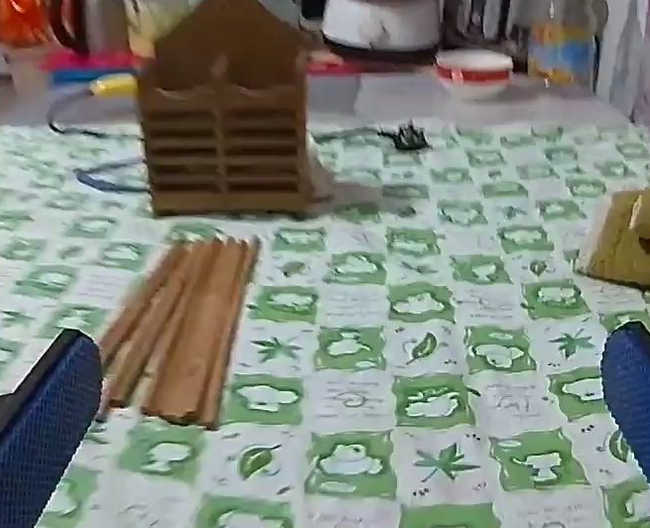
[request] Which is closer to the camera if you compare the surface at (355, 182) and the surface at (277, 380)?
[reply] surface at (277, 380)
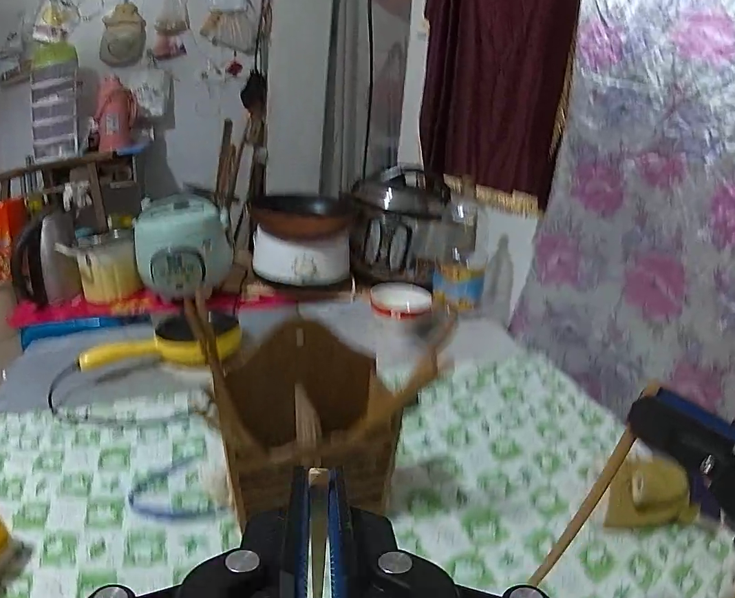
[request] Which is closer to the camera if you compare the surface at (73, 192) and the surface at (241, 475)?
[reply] surface at (241, 475)
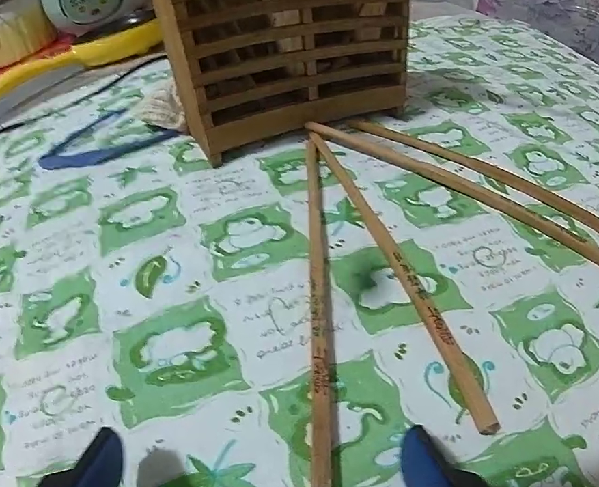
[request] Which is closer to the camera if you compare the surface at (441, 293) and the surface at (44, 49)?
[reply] surface at (441, 293)
